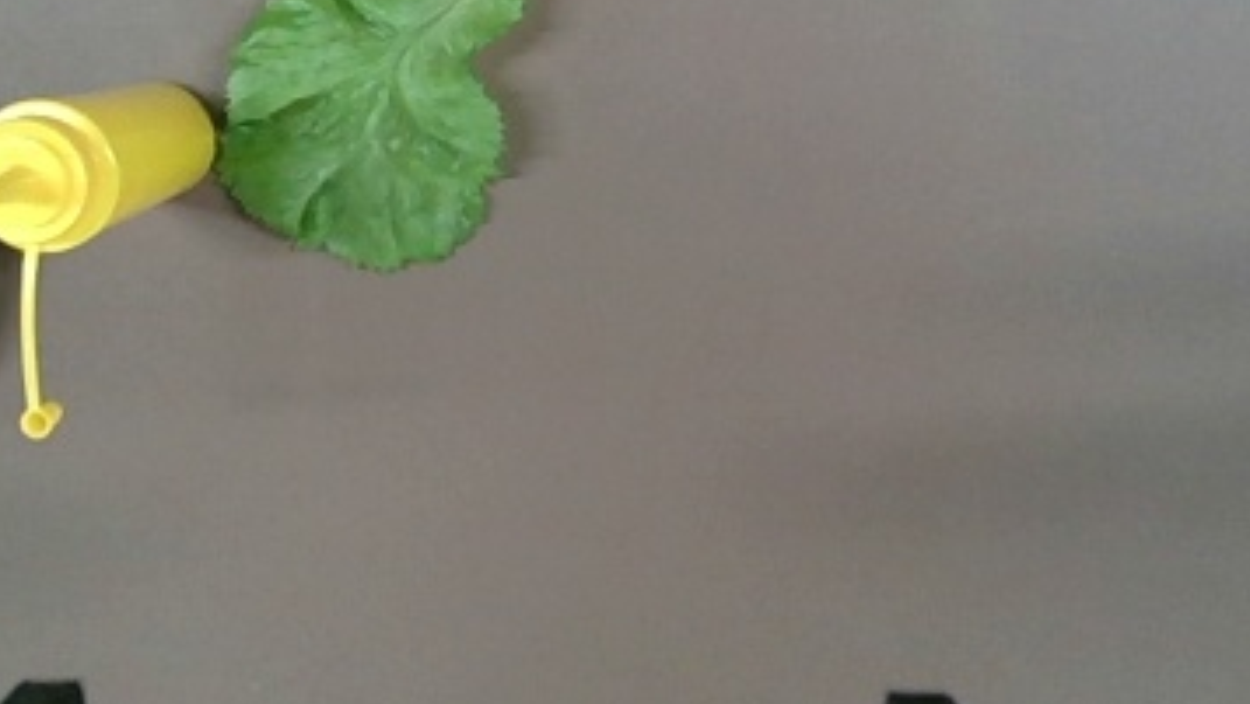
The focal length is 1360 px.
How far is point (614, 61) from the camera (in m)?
0.550
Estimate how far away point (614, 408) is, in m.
0.574
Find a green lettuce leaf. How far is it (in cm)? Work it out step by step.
Pixel: (362, 145)
Endpoints: (250, 27), (495, 103)
Size in pixels = √((495 - 250)² + (103 - 27)²) = 257 px
Real size ≈ 10.0 cm
Depth = focal length · real size / size in pixels = 1360 · 10.0 / 257 = 52.9 cm
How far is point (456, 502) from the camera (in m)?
0.580
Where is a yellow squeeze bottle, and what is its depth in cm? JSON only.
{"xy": [61, 169], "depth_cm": 40.4}
